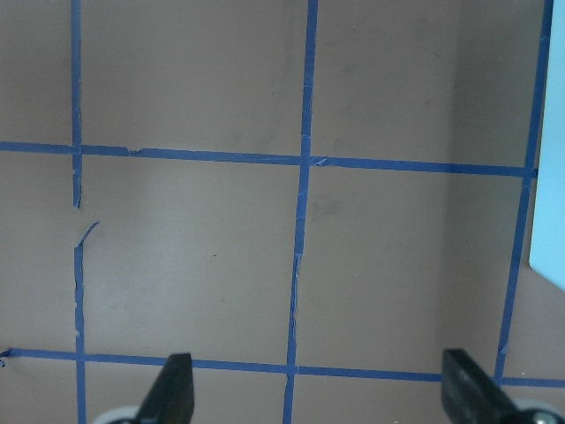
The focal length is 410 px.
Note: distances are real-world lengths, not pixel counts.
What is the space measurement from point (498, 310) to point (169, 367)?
43.2 cm

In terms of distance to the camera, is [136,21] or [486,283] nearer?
[136,21]

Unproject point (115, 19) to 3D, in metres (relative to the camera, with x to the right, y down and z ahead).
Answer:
(-0.177, -0.194, 0.417)

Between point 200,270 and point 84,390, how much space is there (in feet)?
0.68

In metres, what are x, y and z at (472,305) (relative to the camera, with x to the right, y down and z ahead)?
(0.208, 0.108, 0.458)

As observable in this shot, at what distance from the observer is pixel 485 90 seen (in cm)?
42.2

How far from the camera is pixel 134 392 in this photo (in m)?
0.48

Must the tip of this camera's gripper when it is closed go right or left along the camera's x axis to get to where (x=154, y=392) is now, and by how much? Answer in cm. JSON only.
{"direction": "left", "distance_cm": 4.9}

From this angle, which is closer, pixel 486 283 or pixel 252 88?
pixel 252 88

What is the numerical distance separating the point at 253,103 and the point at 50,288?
31.0 centimetres

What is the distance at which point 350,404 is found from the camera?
47.9 cm

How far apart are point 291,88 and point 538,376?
1.414ft

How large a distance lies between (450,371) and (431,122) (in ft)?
1.11

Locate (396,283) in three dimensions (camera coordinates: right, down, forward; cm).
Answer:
(12.2, 8.4, 45.6)

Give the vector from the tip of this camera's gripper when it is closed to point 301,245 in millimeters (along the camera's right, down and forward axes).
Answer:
(4, -20, 291)

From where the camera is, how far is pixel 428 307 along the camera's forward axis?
0.46m

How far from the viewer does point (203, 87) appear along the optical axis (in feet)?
1.40

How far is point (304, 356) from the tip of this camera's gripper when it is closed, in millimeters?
330

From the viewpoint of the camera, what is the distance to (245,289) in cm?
46.0

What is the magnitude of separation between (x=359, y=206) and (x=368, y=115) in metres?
0.10

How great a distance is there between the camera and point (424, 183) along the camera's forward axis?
43.8 cm

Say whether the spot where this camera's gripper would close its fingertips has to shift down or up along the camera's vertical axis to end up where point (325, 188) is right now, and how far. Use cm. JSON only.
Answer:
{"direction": "up", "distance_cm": 8.2}

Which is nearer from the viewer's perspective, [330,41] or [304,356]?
[330,41]

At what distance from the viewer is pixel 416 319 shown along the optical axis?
0.46m

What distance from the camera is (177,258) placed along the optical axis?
455 millimetres
